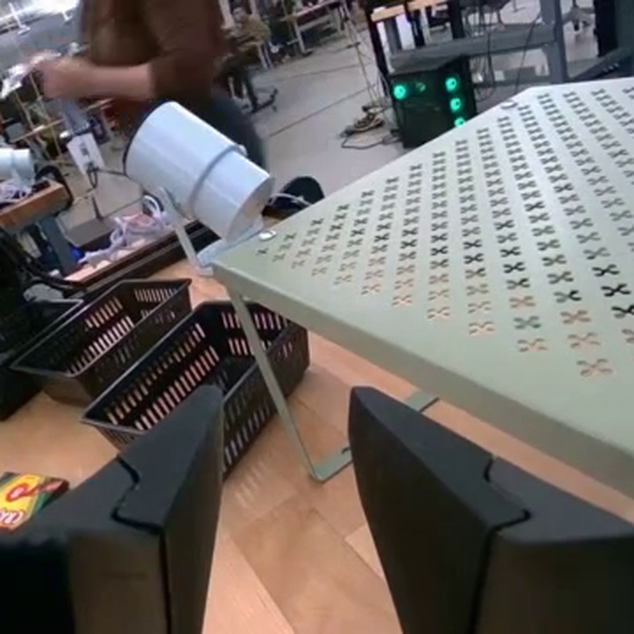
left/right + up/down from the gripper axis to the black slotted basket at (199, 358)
44 mm left, 145 mm down.
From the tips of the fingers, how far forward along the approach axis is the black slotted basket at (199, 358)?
341 mm.
